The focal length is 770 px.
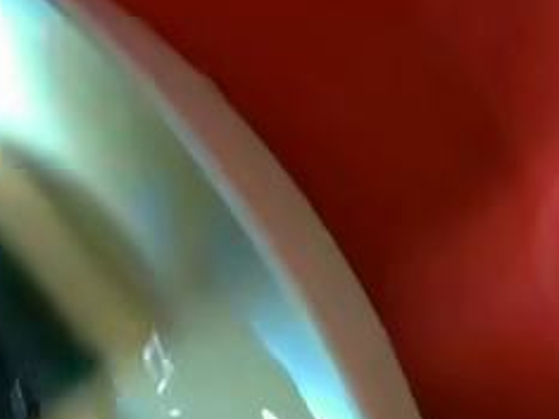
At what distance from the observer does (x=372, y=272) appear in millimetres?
91

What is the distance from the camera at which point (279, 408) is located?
10.1cm

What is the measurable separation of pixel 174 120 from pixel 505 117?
0.131 feet

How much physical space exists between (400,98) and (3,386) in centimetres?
7.6

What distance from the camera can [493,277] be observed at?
0.08 metres

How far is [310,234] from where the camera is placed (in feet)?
0.31

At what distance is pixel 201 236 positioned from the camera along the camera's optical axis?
0.10 metres

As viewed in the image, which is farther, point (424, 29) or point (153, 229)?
point (153, 229)

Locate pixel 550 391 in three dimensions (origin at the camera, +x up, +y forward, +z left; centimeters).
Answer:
(-2.0, 7.9, -2.9)

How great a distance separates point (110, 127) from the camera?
0.358 ft

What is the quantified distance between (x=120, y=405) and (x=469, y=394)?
0.192 ft

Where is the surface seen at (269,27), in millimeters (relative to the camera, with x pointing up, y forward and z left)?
(21, 95, 0)

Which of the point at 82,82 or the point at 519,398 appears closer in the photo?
the point at 519,398

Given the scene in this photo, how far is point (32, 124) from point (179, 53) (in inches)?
1.09

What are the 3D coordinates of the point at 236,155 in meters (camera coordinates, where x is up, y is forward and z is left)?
(0.006, 0.096, 0.004)

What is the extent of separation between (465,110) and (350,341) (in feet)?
0.10

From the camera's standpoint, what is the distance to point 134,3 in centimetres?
10.8

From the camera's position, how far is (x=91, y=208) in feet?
0.38

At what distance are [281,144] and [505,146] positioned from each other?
0.03 metres

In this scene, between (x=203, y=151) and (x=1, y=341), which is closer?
(x=203, y=151)

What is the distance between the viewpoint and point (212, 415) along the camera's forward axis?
11.0cm
